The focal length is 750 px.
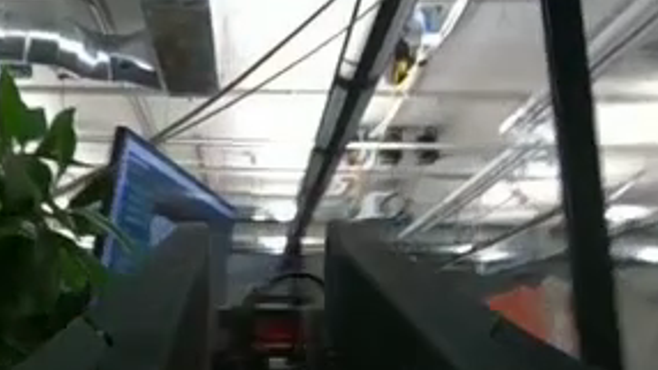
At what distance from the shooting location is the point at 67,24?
3.697 metres

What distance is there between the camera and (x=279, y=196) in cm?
562.3

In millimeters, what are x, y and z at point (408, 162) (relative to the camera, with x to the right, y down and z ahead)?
(558, -178, 5687)

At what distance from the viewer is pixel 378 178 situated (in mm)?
5777

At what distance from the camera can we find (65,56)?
371.3cm

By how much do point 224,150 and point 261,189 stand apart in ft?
1.578

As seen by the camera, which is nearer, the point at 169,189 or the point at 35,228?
the point at 35,228

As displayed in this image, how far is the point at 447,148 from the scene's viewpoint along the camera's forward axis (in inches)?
219.40

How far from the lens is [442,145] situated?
18.201 feet

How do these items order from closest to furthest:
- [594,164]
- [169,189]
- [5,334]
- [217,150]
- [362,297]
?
[362,297], [5,334], [594,164], [169,189], [217,150]

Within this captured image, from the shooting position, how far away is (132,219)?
1.133 metres

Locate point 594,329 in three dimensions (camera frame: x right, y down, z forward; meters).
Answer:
(0.258, 0.142, 0.808)

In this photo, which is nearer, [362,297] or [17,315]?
[362,297]

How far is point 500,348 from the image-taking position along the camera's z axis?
0.073m

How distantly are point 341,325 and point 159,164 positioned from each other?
3.904 feet

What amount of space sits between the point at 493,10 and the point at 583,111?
3.146 meters

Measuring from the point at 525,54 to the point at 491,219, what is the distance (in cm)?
175.7

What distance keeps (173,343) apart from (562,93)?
33.88 inches

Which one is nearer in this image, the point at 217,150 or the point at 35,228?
the point at 35,228

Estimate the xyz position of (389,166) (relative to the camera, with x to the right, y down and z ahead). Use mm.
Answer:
(427, -144, 5713)

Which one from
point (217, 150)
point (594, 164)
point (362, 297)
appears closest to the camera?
point (362, 297)

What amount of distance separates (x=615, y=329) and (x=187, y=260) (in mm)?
788

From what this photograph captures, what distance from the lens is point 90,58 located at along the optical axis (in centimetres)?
375.2
